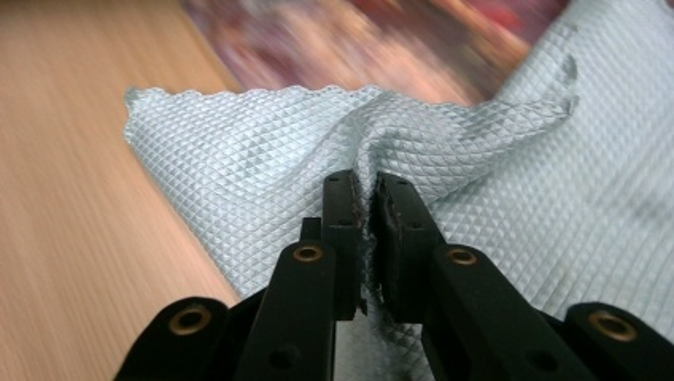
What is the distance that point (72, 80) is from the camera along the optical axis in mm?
143

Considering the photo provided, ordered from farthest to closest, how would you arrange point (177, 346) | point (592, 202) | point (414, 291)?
point (592, 202), point (414, 291), point (177, 346)

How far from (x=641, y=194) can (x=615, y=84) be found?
0.110 ft

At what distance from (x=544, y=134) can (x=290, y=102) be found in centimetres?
7.4

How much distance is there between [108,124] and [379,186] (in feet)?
0.374

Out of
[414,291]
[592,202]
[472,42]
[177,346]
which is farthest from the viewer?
[472,42]

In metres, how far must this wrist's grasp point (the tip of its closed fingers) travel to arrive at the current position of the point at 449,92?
0.059

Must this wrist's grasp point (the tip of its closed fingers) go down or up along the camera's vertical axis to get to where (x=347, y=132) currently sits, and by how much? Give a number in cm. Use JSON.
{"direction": "up", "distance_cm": 2.3}

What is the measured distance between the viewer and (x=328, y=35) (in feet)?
0.467

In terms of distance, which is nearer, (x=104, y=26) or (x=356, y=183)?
(x=356, y=183)

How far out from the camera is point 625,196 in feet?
0.307

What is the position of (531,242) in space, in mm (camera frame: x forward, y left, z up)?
(92, -52, -14)

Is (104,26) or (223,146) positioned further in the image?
(104,26)

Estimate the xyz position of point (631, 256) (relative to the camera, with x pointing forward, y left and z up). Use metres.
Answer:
(0.089, -0.077, -0.017)

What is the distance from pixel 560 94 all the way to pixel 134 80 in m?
0.156

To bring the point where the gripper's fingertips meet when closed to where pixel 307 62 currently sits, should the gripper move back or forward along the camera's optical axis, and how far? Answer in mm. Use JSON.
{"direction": "forward", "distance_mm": 27}

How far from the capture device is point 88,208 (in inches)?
4.99

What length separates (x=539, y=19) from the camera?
5.46 inches

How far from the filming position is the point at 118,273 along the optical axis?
0.119m

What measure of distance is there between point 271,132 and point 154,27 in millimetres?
93

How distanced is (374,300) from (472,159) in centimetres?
4.5

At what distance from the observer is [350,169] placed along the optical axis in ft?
0.313

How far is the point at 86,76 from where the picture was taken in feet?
0.470

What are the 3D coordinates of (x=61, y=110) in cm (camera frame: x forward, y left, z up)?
(13.9, 11.2, 3.3)

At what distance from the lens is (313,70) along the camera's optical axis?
0.138 metres

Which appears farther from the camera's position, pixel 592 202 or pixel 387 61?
pixel 387 61

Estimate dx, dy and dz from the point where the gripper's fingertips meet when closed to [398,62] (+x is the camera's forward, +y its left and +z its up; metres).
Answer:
(0.024, -0.016, 0.057)
